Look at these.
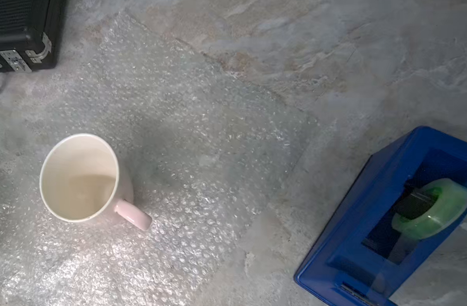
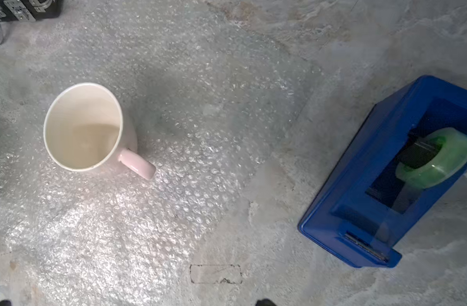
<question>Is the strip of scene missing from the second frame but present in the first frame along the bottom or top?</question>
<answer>top</answer>
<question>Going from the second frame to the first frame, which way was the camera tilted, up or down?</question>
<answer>up</answer>
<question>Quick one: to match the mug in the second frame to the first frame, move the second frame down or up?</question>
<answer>down</answer>
